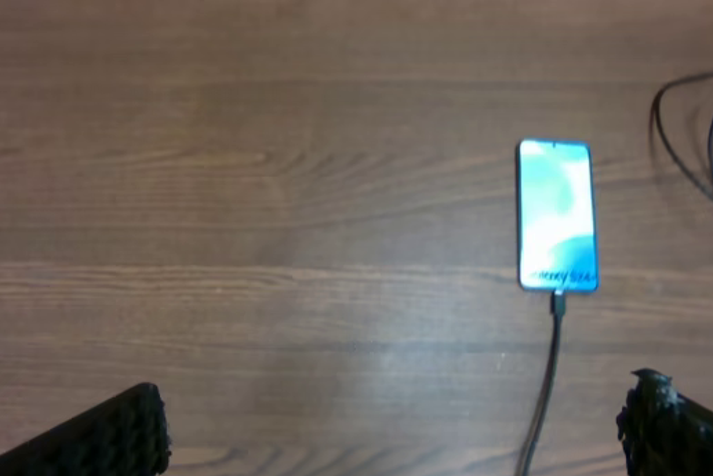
What is the current distance between the fingertips and the phone? No need to be exact.
16 inches

